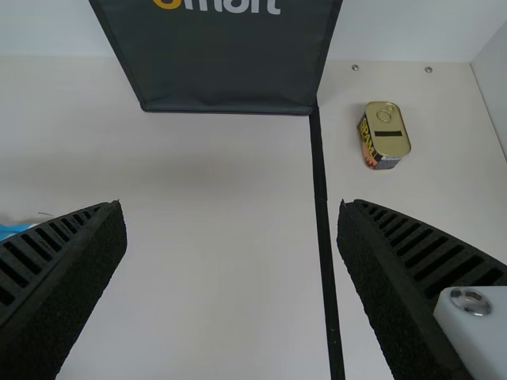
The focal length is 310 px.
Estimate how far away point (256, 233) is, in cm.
44.3
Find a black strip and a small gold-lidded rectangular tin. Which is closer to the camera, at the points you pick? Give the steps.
Black strip: pixel (337, 366), depth ≈ 37.5 cm
Small gold-lidded rectangular tin: pixel (383, 132), depth ≈ 46.6 cm
Depths: 37.5 < 46.6
Closer: black strip
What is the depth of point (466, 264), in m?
0.075
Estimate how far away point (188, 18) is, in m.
0.377
